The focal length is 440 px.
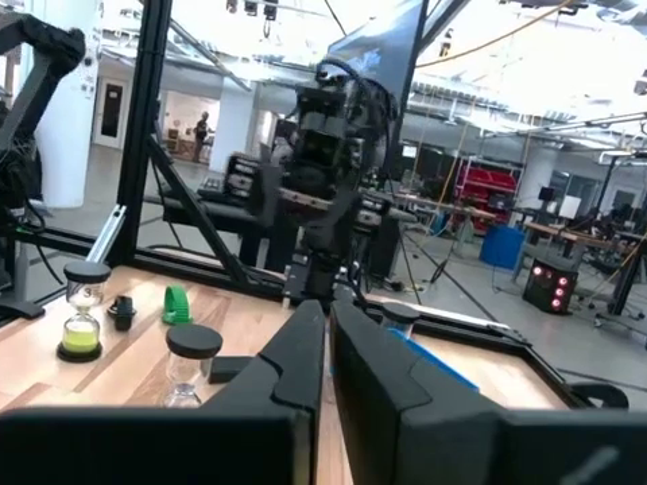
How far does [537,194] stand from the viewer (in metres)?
4.640

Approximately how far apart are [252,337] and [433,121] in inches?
165.73

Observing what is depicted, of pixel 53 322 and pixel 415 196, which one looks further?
pixel 415 196

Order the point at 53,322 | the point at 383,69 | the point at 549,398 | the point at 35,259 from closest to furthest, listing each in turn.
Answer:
the point at 53,322
the point at 549,398
the point at 35,259
the point at 383,69

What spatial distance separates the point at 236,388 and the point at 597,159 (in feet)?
17.313

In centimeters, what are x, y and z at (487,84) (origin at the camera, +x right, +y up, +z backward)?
(154.9, 151.0, -433.5)

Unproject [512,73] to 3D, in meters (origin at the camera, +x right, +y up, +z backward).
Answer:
(1.772, 1.595, -4.303)

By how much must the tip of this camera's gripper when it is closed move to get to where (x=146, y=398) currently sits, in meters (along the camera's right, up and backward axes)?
(-0.175, -0.134, -0.305)

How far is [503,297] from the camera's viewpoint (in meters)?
4.400

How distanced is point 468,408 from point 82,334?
0.481 meters

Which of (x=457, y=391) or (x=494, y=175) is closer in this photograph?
(x=457, y=391)

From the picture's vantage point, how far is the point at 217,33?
13.361ft

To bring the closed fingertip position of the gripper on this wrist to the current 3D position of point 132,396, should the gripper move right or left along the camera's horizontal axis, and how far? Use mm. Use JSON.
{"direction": "left", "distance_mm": 187}

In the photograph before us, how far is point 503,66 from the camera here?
4.277 m

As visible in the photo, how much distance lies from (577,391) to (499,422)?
71.6cm

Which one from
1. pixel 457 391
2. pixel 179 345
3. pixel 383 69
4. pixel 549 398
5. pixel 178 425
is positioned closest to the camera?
pixel 178 425

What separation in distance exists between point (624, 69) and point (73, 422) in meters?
5.277

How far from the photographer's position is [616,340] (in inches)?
155.73

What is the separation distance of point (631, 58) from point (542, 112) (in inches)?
32.35

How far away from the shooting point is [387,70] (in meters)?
1.106

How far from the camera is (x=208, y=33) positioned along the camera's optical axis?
160.11 inches

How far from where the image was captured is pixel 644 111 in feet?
14.183

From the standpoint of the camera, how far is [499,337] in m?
0.817

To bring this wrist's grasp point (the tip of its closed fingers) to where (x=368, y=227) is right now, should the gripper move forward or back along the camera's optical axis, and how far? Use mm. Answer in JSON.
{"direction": "forward", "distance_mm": 414}

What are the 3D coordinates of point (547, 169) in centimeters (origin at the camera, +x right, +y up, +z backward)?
(222.8, 73.3, -458.7)

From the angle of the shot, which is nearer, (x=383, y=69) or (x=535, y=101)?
(x=383, y=69)

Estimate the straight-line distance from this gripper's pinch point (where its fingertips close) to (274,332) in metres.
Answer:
0.550
